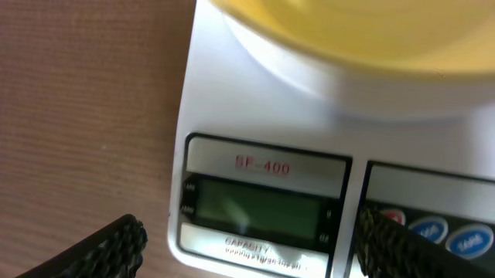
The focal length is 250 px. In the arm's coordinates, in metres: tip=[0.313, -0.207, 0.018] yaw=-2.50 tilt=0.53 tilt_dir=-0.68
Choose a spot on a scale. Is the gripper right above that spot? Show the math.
Scale: at (282, 162)
Where the gripper would land: (251, 221)
Offset right in the picture ≈ 0.014 m
Offset up in the picture ≈ 0.025 m
Picture right, in the arm's axes = (cos(yaw), sin(yaw)) = (cos(-2.50), sin(-2.50)) = (-0.801, -0.598)
Picture up, in the arm's axes = (-sin(yaw), cos(yaw)) = (0.598, -0.801)
Move = offset right × picture right + offset up × picture up = 0.014 × (-0.801, -0.598) + 0.025 × (0.598, -0.801) = (0.004, -0.028) m
Goal = tip + move = (0.313, -0.207) + (0.004, -0.028) = (0.317, -0.235) m
Distance to move = √(0.004² + (-0.028)²) = 0.028 m
Lined up (within 0.02 m)? 0.028 ≥ 0.02, so no
